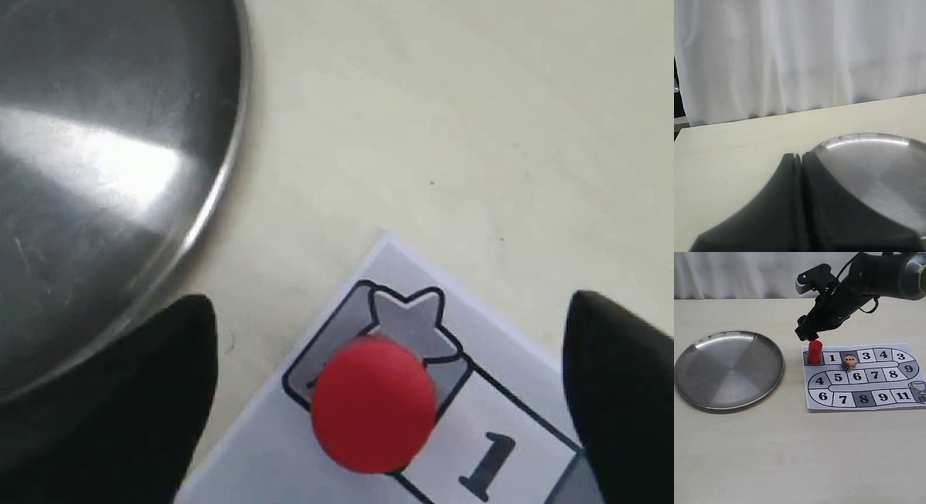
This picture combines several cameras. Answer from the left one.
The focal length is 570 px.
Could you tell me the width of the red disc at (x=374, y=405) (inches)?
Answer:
Around 1.3 in across.
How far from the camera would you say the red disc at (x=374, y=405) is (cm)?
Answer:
Roughly 15.3 cm.
